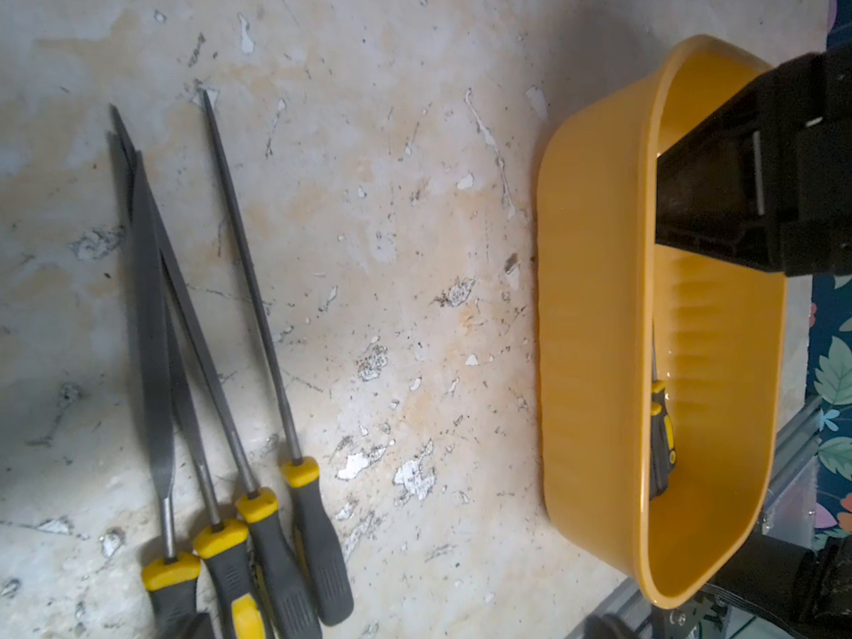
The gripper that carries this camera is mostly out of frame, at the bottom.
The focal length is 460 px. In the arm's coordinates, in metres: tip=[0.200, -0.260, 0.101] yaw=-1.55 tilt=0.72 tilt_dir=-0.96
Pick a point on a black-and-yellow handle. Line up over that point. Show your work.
Black-and-yellow handle: pixel (316, 542)
Going straight down, the gripper lands at: (278, 518)
Error right in the picture ≈ 0.014 m
Error up in the picture ≈ -0.011 m
Picture right, in the arm's axes = (cos(yaw), sin(yaw)) = (cos(-1.55), sin(-1.55)) = (0.021, -1.000)
Picture up, in the arm's axes = (-sin(yaw), cos(yaw)) = (1.000, 0.021)
Move = error right · picture right + error up · picture up = 0.014 · (0.021, -1.000) + (-0.011) · (1.000, 0.021) = (-0.011, -0.014) m
New position = tip + move = (0.200, -0.260) + (-0.011, -0.014) = (0.189, -0.274) m
Distance to move = √((-0.011)² + (-0.014)²) = 0.018 m
Lined up before moving (within 0.02 m)? 0.018 < 0.02, so yes
